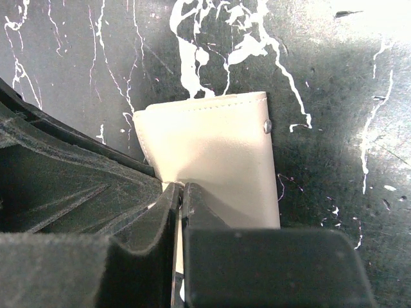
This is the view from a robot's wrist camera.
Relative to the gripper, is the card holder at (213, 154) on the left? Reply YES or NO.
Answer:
NO
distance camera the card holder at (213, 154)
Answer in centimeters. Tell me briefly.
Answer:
Around 13.9 cm.
